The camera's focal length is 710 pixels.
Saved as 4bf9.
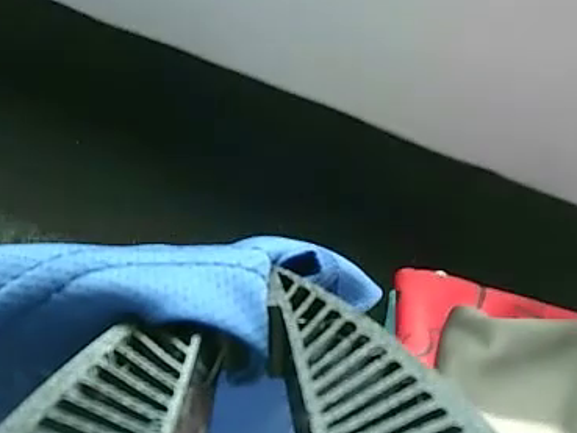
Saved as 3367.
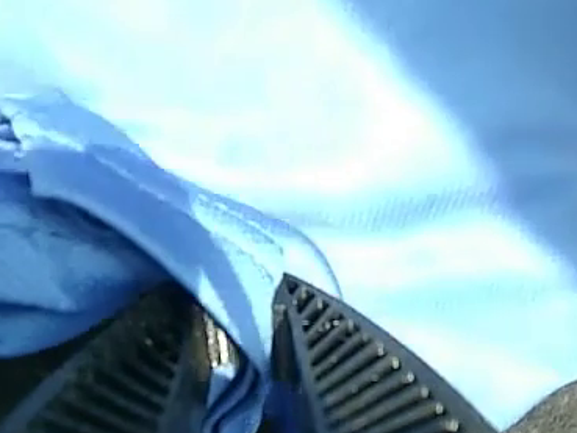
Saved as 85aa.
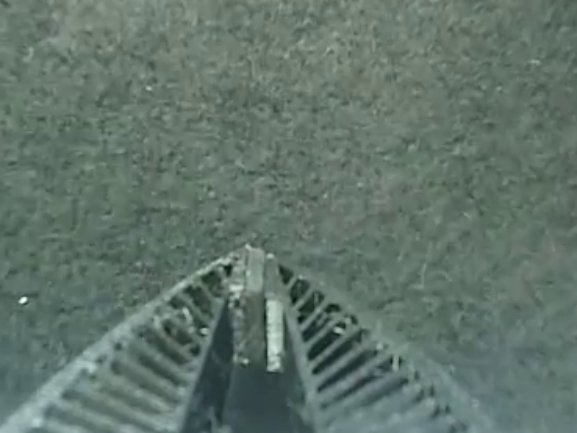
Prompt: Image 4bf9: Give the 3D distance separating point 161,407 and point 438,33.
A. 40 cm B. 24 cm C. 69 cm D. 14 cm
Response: A

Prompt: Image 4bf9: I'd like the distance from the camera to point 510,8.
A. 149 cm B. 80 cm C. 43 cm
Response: C

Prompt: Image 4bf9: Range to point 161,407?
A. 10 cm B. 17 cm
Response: A

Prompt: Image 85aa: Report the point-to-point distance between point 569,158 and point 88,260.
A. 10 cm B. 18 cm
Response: A

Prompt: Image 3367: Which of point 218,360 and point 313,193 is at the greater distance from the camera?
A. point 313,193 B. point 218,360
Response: A

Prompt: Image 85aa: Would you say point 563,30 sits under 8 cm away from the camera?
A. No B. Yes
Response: A

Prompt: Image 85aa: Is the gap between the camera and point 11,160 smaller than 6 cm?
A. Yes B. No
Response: B

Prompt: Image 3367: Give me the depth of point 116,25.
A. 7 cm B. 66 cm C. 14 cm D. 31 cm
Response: C

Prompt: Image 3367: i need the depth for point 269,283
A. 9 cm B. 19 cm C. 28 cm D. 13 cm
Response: D

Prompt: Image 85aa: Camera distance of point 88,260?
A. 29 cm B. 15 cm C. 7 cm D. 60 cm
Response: B

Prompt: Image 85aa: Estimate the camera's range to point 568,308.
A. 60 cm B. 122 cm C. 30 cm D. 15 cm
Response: D

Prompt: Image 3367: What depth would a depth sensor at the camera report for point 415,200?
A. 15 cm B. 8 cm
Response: A

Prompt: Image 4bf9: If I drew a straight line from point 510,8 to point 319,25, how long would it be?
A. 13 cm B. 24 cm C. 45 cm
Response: A

